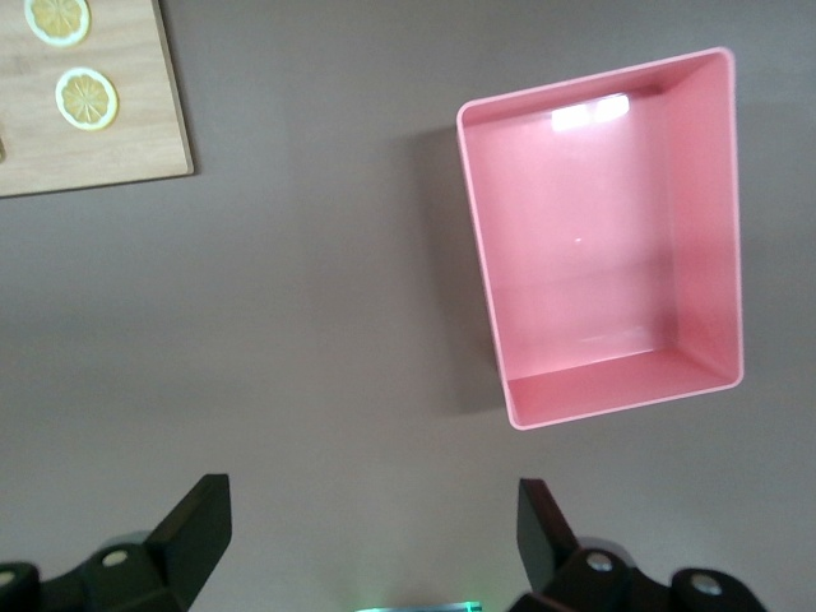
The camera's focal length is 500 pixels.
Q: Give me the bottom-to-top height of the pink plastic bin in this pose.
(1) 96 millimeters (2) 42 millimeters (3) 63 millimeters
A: 1
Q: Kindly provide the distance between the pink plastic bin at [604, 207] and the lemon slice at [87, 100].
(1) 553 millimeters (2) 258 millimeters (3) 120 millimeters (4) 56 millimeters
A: 1
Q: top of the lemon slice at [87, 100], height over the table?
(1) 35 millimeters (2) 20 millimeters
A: 2
